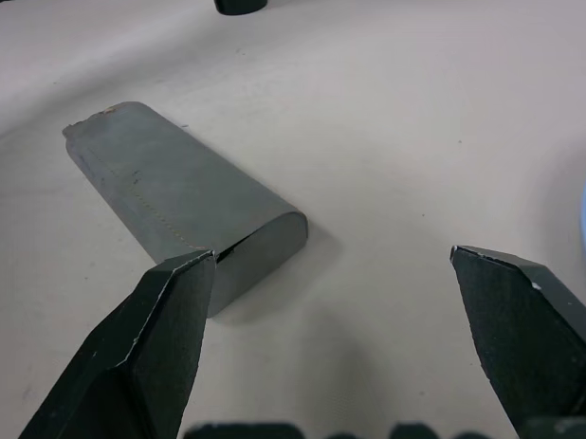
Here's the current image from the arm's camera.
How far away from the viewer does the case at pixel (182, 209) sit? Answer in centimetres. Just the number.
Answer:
15.0
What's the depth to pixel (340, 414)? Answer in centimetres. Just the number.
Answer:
11.6
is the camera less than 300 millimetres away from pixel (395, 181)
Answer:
yes
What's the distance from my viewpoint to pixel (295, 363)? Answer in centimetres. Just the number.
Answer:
13.0
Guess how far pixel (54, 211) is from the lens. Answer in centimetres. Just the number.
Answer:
21.0
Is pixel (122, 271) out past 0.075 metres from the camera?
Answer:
yes
